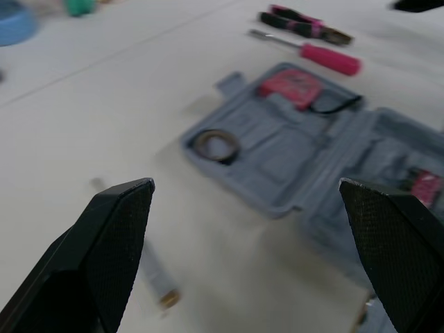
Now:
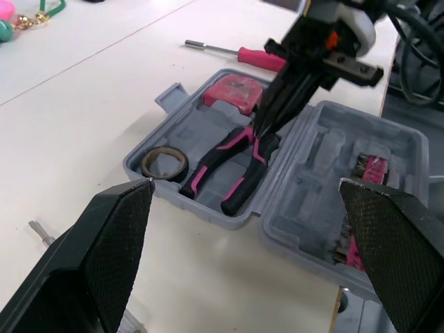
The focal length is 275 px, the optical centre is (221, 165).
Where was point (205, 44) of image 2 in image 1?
[268, 35]
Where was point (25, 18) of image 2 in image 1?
out of view
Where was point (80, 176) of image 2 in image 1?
[139, 146]
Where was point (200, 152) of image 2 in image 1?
[251, 141]
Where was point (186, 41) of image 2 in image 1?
[252, 31]
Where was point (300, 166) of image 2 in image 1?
[348, 170]
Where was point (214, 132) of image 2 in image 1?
[266, 123]
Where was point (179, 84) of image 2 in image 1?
[238, 73]
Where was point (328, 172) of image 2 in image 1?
[375, 180]
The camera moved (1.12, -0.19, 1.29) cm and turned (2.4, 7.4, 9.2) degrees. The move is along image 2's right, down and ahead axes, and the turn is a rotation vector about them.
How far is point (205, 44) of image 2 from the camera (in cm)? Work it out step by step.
Same point in image 1: (268, 35)
Lens distortion: small
Without the rotation = (268, 35) rotated by (-2.4, -7.4, -9.2) degrees = (212, 47)
Parallax in x = 212 - 205 = 7 px, too small to triangulate
Depth by eye: about 42.4 cm
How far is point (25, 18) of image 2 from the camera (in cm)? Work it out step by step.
Same point in image 1: out of view, so can't triangulate
Depth by eye: about 43.5 cm
